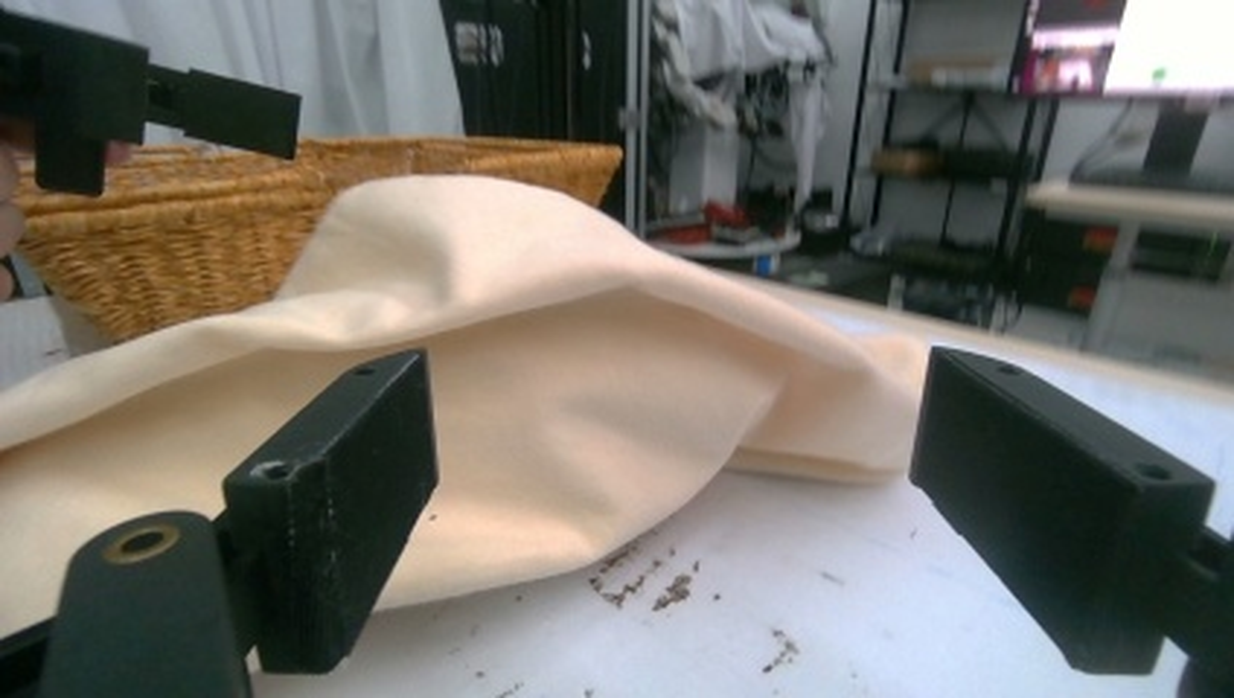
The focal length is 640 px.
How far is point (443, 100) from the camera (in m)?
1.813
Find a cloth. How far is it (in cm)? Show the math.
Pixel: (633, 373)
Edges: (441, 179), (469, 591)
Span in the image = sqrt((469 - 441)^2 + (591 - 179)^2) = 413 px
True span ≈ 11.1 cm
Distance = focal length * true span / span in the image = 640 * 11.1 / 413 = 17.2 cm
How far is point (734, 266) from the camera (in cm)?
287.9
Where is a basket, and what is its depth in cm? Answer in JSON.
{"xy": [164, 254], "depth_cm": 31.8}
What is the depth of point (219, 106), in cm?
22.0
